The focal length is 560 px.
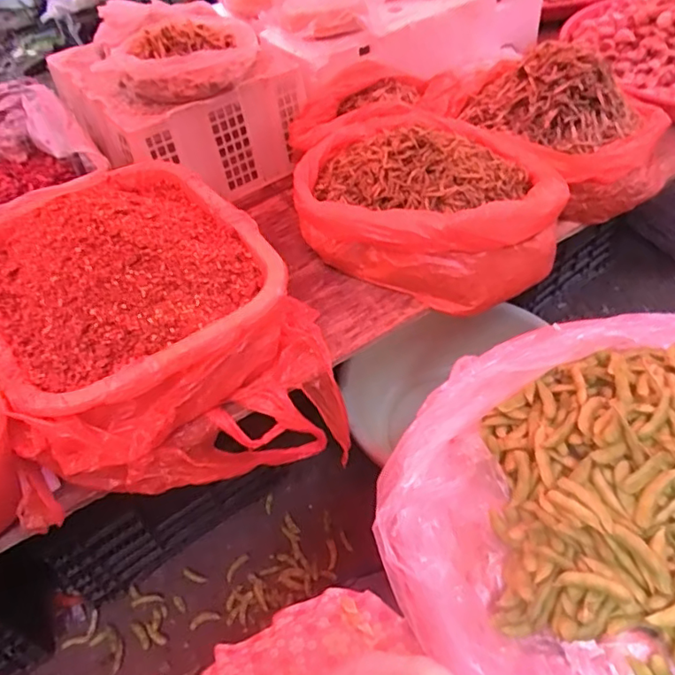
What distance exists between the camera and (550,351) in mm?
538

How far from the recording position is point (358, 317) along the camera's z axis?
727 millimetres

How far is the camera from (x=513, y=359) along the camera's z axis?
1.764 feet

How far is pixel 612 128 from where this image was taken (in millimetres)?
824

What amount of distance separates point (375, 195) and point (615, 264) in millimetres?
967

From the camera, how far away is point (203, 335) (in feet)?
1.81

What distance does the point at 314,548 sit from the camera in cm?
100.7

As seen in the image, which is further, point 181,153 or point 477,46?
point 477,46

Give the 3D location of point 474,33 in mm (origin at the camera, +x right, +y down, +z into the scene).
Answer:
(272, -605, 1091)

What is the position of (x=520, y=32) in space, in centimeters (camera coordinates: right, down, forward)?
(38.4, -64.1, 115.4)

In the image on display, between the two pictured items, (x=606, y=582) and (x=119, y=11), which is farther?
(x=119, y=11)

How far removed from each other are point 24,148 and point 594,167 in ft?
3.48

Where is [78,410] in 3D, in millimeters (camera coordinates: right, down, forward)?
(-239, 67, 512)

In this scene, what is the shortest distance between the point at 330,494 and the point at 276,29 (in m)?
0.87

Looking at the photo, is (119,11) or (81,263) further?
(119,11)

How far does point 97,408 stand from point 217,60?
586 mm

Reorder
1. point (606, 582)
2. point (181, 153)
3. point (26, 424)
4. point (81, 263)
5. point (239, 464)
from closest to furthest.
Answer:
point (606, 582), point (26, 424), point (81, 263), point (239, 464), point (181, 153)

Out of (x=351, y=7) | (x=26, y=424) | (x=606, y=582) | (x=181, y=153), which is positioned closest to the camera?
(x=606, y=582)

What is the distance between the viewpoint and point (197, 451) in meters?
0.62

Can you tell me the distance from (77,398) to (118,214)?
0.21 meters

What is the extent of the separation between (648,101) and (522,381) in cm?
67.8

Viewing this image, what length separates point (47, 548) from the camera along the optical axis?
2.691ft

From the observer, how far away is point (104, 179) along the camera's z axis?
2.550 ft
